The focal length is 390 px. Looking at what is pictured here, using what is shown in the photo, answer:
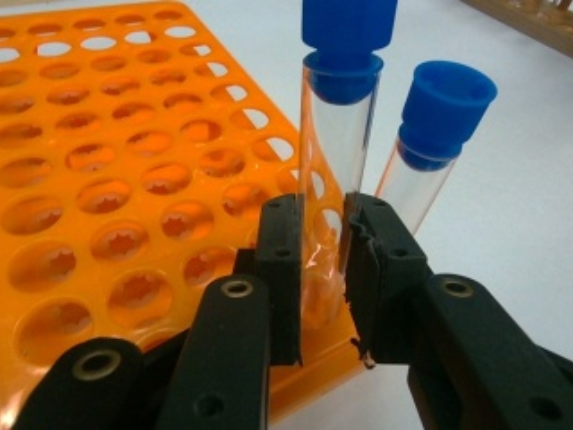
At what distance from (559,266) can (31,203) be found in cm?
24.2

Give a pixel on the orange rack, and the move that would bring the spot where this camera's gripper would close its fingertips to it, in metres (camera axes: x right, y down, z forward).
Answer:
(88, 180), offset (-0.082, -0.020, 0.029)

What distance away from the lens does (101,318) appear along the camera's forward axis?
0.355 ft

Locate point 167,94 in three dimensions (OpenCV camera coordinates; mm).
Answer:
(-56, -57, 182)

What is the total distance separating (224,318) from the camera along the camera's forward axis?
0.213ft

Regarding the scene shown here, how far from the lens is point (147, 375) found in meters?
0.061

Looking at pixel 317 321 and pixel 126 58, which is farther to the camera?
pixel 126 58

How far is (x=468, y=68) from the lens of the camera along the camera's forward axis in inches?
3.26

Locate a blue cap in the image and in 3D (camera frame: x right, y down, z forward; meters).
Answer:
(346, 79), at (0.010, -0.022, 0.065)

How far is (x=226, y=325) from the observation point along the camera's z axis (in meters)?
0.063

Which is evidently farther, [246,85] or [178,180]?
[246,85]

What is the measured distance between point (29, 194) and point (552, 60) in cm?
43.2

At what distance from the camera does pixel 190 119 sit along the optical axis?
171 mm

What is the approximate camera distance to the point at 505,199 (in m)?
0.230

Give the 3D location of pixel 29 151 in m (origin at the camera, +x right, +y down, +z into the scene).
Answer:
(-0.098, -0.024, 0.148)

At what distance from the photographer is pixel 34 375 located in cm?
9.6

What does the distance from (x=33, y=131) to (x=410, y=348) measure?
0.164 meters

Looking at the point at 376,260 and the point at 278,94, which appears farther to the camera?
the point at 278,94

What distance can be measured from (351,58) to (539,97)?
0.326 metres
